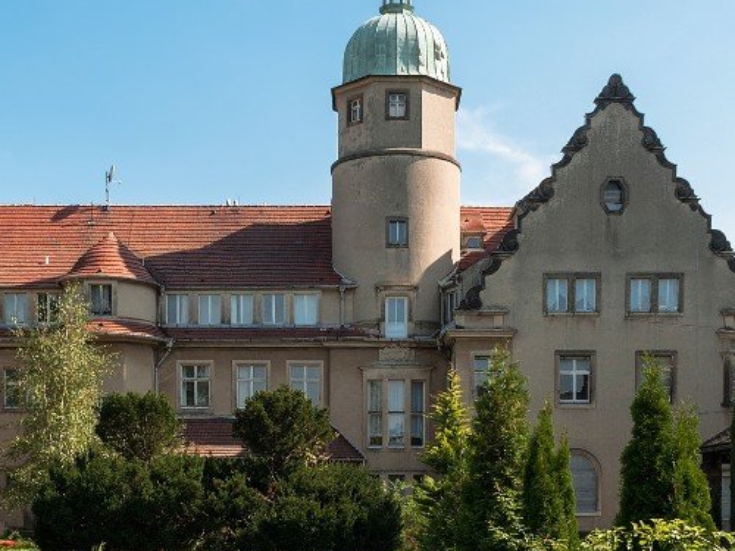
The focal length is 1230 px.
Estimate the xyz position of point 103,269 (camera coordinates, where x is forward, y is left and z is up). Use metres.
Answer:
(41.25, 8.95, 0.21)

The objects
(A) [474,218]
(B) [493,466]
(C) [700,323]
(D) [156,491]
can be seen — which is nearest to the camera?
(B) [493,466]

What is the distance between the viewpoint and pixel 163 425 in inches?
1322

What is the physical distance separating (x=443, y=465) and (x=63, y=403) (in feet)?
40.8

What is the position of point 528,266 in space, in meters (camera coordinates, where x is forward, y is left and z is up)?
(40.71, -5.20, 0.28)

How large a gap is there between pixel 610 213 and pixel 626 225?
25.6 inches

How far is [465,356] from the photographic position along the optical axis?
132ft

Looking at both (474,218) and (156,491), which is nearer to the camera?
(156,491)

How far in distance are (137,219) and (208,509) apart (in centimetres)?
1878

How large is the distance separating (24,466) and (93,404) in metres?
2.88

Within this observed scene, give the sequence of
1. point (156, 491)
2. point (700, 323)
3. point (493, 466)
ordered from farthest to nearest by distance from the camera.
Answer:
point (700, 323), point (156, 491), point (493, 466)

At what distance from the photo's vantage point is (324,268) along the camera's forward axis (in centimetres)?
4471

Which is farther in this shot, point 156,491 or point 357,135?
point 357,135

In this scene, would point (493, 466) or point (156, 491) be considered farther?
point (156, 491)

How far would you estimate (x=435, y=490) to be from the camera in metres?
28.5

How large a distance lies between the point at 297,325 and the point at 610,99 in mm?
13130

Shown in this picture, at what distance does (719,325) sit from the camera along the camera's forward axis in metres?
40.7

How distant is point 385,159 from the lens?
43.9m

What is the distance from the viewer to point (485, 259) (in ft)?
134

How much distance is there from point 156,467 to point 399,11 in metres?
21.7

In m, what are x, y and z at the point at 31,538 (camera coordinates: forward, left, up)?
(34.52, 9.63, -7.55)

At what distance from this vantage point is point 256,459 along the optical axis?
32.5 meters

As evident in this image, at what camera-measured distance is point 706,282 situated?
4094 cm
